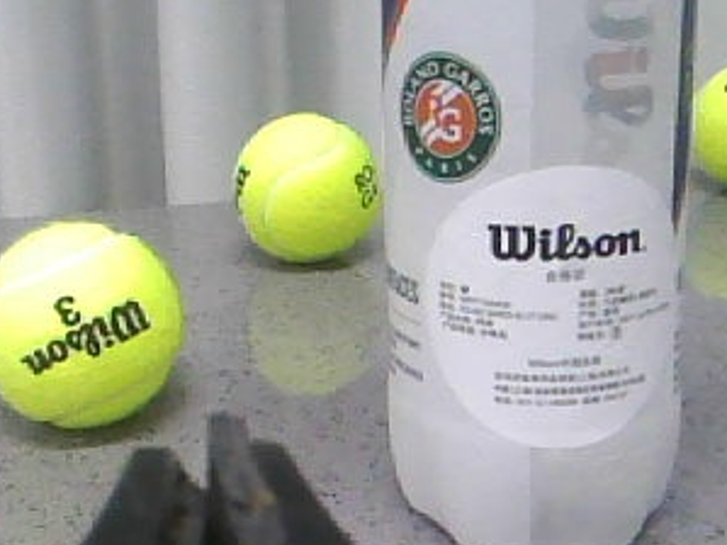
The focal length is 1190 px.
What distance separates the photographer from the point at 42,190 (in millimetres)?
649

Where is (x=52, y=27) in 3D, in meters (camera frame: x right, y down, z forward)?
(-0.166, -0.131, 0.624)

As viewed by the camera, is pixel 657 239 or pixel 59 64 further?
pixel 59 64

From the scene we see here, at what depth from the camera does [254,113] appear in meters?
0.668

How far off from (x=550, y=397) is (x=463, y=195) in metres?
0.053

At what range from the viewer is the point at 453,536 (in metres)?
0.319

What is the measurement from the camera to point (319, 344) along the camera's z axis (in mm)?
459

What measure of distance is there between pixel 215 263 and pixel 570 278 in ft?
0.974

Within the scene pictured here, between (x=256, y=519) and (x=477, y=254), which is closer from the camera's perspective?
(x=256, y=519)

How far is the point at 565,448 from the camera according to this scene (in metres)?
0.299

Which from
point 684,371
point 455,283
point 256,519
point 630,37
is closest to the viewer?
point 256,519

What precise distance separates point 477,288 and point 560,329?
0.069 ft

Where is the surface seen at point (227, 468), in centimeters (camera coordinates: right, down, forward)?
(-1.3, 1.9, 11.3)

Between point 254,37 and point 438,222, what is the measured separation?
39.1 centimetres

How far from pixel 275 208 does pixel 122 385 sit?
17.3cm

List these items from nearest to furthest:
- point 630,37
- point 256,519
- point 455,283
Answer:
point 256,519 < point 630,37 < point 455,283

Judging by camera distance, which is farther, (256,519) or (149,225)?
(149,225)

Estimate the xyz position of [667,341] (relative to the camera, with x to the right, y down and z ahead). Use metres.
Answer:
(0.073, 0.017, 0.305)

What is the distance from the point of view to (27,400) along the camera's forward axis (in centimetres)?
36.5

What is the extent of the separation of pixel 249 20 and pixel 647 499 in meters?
0.407

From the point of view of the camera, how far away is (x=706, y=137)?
2.098 feet

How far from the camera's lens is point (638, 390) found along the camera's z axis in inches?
11.84

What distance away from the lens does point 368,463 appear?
36.6 centimetres
